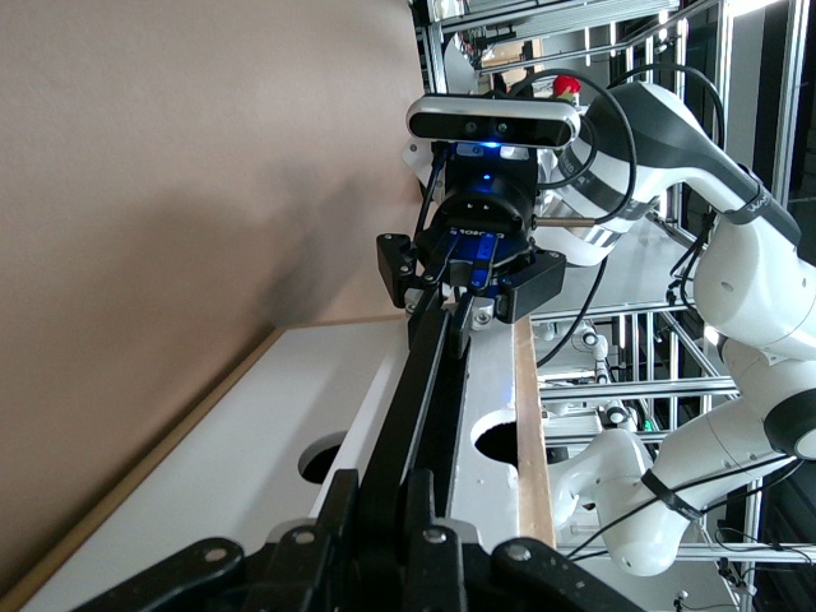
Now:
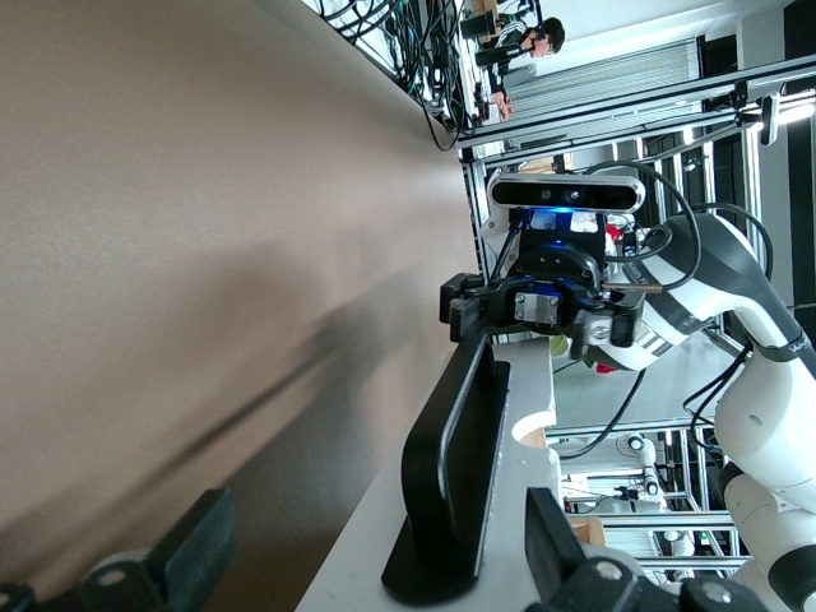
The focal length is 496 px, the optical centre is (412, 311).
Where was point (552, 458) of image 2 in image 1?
moved
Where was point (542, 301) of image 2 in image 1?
moved
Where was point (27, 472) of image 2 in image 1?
out of view
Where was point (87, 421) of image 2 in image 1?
out of view
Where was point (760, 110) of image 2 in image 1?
out of view
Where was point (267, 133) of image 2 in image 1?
out of view
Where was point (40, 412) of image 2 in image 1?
out of view
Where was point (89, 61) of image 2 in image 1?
out of view
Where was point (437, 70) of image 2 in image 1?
out of view
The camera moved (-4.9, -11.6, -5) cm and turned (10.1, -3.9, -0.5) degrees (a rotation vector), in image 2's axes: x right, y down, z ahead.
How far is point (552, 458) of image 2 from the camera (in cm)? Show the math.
Match in image 1: it moved, so can't triangulate
Depth ~ 23.9 cm
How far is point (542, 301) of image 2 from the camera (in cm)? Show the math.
Match in image 1: it moved, so can't triangulate
Depth ~ 35.1 cm
